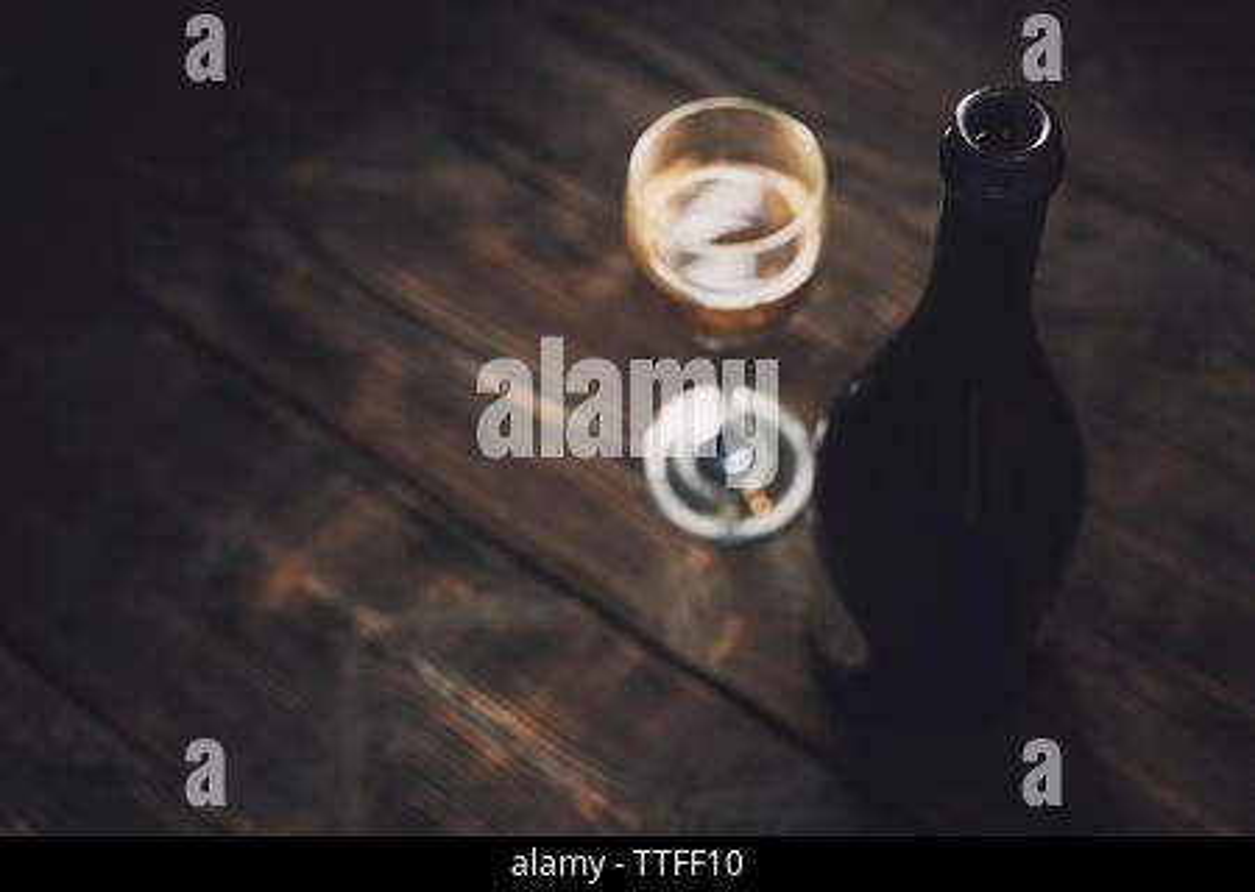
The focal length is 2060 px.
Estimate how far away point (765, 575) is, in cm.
73.3
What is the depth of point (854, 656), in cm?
70.4
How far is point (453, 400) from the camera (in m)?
0.765
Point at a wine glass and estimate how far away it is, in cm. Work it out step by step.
Location: (726, 294)
Opposite edges: (726, 98), (732, 539)
Apparent span = √((732 − 726)² + (539 − 98)²) = 441 px
Real span ≈ 15.1 cm
Distance = focal length × real span ÷ apparent span = 2060 × 15.1 ÷ 441 = 70.5 cm
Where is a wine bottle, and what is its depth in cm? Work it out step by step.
Location: (952, 447)
Opposite edges: (913, 714), (1013, 90)
Apparent span = √((1013 − 913)² + (714 − 90)²) = 632 px
Real span ≈ 19.9 cm
Distance = focal length × real span ÷ apparent span = 2060 × 19.9 ÷ 632 = 64.9 cm
